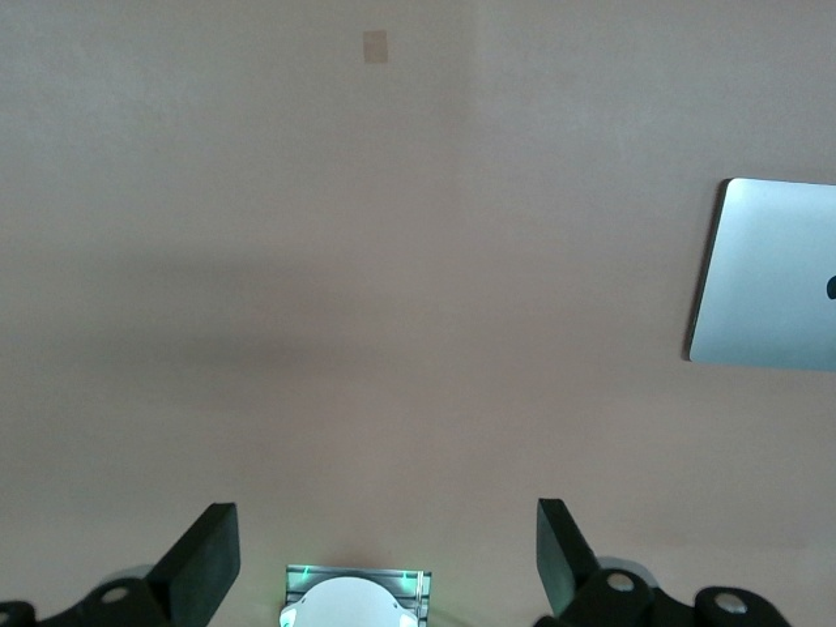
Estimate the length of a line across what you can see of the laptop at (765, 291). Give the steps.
True size ≈ 21.3 cm
Endpoints: (760, 366), (774, 181)
Apparent size = √((774 - 760)² + (366 - 181)²) = 186 px
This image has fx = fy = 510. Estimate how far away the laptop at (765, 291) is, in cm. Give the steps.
Depth = focal length × true size / apparent size = 510 × 21.3 / 186 = 58.4 cm
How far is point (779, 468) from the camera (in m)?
0.641
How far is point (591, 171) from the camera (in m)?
0.537
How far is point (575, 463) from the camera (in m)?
0.636
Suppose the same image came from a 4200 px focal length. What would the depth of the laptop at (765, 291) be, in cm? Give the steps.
Depth = focal length × true size / apparent size = 4200 × 21.3 / 186 = 481.0 cm
